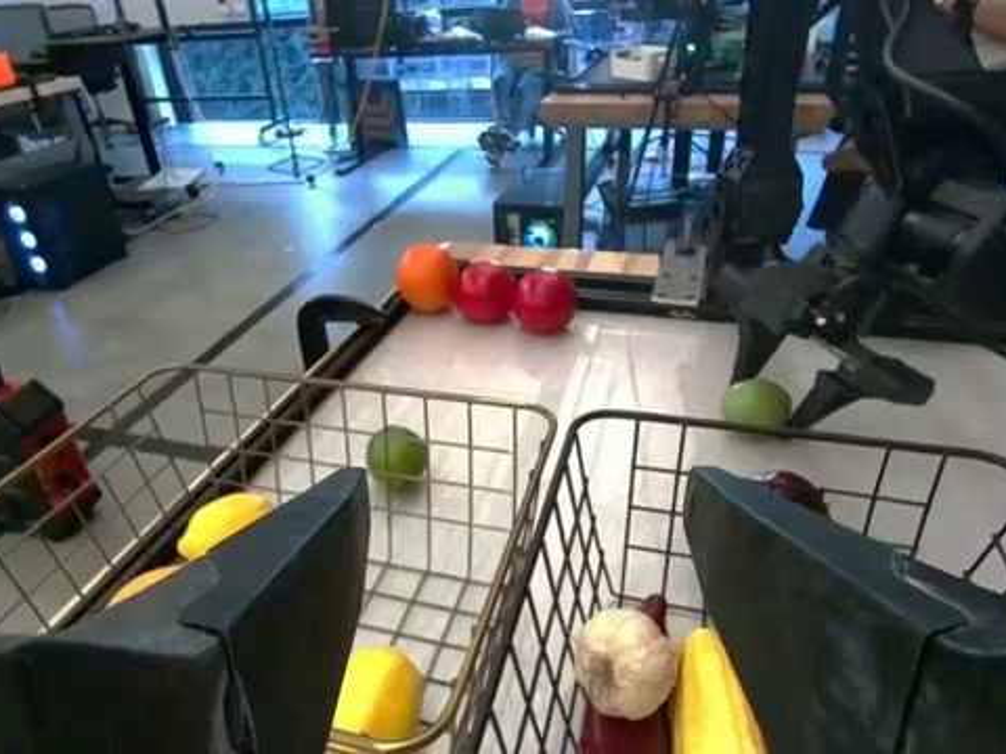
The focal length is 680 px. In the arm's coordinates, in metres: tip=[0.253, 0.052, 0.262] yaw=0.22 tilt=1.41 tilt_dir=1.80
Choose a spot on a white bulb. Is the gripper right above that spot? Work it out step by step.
White bulb: at (627, 654)
Spot straight below the gripper: below the picture
Error right in the picture ≈ 0.056 m
Error up in the picture ≈ 0.123 m
Picture right, in the arm's axes = (cos(yaw), sin(yaw)) = (cos(0.22), sin(0.22)) = (0.976, 0.218)
Picture up, in the arm's axes = (-sin(yaw), cos(yaw)) = (-0.218, 0.976)
Move = error right * picture right + error up * picture up = 0.056 * (0.976, 0.218) + 0.123 * (-0.218, 0.976) = (0.028, 0.132) m
Goal = tip + move = (0.253, 0.052) + (0.028, 0.132) = (0.281, 0.184) m
Distance to move = sqrt(0.028^2 + 0.132^2) = 0.135 m
Lined up (within 0.02 m)? 0.135 >= 0.02, so no
